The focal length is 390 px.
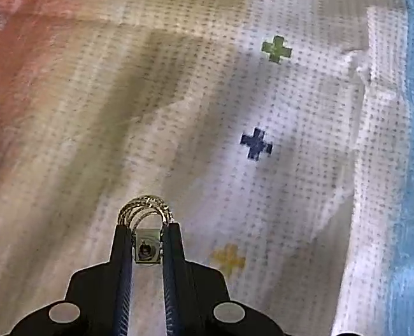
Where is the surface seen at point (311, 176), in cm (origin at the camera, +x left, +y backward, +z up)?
(-5.1, -18.7, -0.4)

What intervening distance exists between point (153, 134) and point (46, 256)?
0.077 m

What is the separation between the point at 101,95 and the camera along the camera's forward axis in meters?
0.196

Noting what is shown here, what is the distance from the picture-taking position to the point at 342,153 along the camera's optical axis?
19.5cm

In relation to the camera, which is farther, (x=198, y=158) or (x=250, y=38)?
(x=250, y=38)

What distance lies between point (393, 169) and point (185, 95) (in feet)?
0.385

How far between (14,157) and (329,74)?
17.3 cm

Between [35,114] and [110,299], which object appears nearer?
[110,299]

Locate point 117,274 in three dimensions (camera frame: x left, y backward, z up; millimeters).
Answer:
(22, -93, -27)

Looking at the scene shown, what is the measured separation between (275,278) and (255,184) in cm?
4.5

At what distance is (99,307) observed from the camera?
81 millimetres

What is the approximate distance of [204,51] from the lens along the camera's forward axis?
0.679 ft

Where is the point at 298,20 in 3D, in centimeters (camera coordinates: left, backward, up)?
(-5.6, -21.8, 8.6)

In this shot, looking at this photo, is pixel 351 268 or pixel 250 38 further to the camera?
pixel 250 38

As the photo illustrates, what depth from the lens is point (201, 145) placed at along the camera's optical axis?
0.188m

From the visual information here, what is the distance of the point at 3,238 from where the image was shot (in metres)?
0.163

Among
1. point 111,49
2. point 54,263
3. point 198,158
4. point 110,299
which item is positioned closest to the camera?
point 110,299

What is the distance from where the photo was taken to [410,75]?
21.4cm

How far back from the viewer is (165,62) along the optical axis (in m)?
0.204

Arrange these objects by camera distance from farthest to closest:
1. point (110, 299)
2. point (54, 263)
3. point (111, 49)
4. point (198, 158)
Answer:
point (111, 49)
point (198, 158)
point (54, 263)
point (110, 299)

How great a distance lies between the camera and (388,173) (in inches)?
7.57

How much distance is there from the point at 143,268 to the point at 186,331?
0.092 metres
